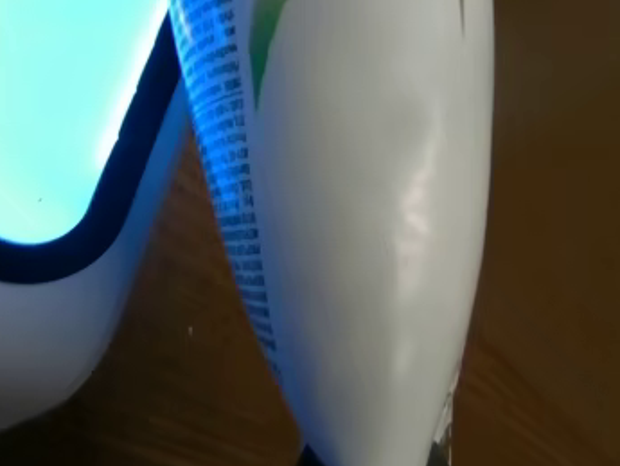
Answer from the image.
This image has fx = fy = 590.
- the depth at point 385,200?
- 0.067 metres.
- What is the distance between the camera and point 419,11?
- 0.068 metres.
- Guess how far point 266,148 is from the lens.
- 0.070 metres.
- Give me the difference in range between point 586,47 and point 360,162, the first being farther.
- 0.136 metres.
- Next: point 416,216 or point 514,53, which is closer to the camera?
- Point 416,216.
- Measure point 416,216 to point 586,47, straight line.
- 0.173 metres.
